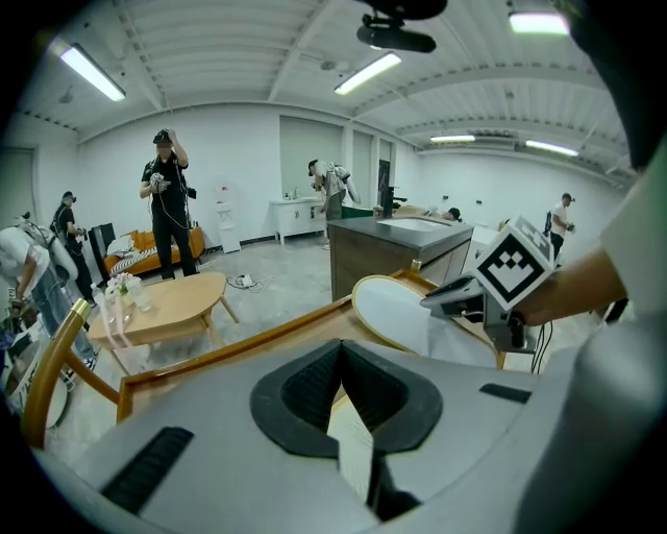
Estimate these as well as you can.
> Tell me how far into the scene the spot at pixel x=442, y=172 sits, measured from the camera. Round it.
152 in
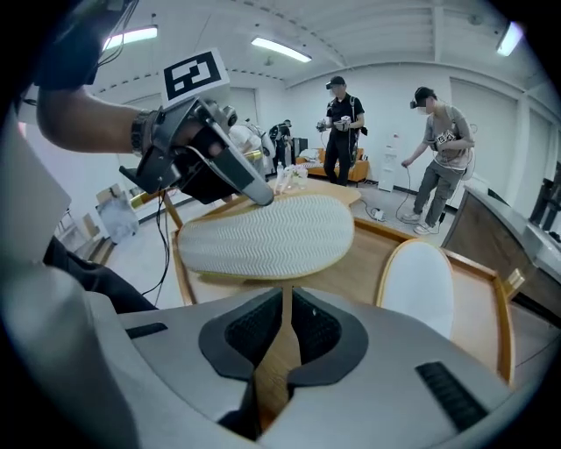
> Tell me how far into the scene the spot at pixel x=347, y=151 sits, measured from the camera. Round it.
60 in
